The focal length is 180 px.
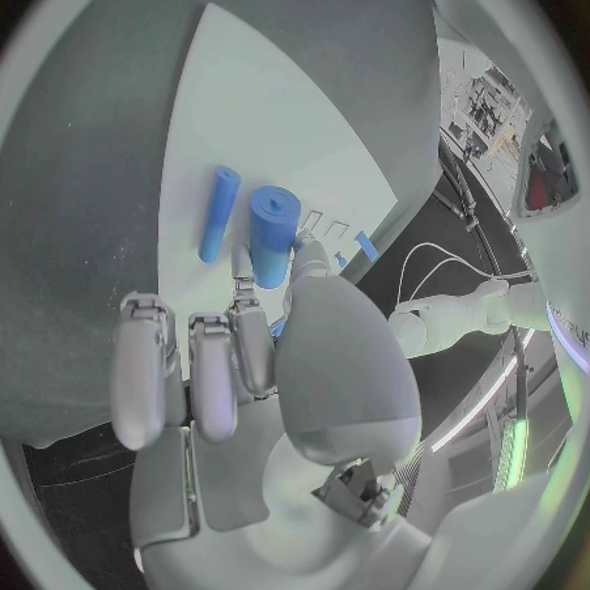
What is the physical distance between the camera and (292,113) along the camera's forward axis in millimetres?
82

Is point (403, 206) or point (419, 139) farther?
point (403, 206)

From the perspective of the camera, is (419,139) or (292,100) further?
(419,139)

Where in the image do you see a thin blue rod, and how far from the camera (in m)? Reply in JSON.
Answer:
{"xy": [217, 215], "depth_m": 0.087}

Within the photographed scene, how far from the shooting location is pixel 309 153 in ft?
0.366

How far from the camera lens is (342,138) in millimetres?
117

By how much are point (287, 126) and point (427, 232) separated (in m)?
0.760

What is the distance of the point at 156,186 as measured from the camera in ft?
0.222

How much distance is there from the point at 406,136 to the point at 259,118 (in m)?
0.212

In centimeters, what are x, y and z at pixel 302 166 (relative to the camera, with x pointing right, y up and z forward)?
(0.7, 7.6, 11.8)

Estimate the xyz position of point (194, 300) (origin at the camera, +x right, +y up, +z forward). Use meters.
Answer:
(-0.093, -0.004, 0.148)

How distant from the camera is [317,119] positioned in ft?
0.307

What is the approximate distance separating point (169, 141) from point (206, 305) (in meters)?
0.132

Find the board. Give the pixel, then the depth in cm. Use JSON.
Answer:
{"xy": [301, 111], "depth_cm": 8.4}

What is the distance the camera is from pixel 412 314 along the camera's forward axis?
1.178 ft

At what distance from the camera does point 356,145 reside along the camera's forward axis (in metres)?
0.134

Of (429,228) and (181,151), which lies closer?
(181,151)

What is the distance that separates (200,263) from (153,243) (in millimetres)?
39

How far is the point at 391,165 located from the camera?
201mm
